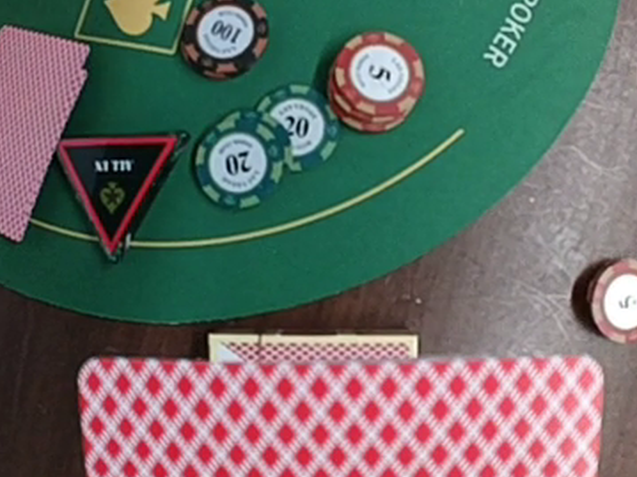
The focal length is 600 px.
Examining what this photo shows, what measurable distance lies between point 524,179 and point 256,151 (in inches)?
5.00

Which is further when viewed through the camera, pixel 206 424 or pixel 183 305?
pixel 183 305

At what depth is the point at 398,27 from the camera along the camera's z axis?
273 millimetres

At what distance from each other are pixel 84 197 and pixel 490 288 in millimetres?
195

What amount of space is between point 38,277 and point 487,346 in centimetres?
22.0

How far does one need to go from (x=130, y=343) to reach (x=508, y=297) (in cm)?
18.1

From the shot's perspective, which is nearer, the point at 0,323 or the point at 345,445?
the point at 345,445

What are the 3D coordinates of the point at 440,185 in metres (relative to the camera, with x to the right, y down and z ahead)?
(0.057, -0.025, 0.272)

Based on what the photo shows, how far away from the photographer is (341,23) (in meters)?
0.274

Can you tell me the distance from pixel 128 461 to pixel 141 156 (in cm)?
21.4

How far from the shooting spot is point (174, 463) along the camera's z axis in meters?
0.065

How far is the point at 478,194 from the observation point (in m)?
0.272

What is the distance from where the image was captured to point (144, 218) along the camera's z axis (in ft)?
0.892

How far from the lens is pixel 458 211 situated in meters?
0.272

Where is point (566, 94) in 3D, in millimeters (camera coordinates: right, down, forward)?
(122, -72, 272)

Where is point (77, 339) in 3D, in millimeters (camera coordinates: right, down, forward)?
(-118, 49, 273)

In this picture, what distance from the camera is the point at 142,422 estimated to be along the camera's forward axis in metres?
0.066

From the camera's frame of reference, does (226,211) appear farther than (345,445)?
Yes

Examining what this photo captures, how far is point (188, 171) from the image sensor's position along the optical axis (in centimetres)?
27.2

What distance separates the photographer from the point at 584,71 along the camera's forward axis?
273 mm

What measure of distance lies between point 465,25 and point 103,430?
0.262 meters
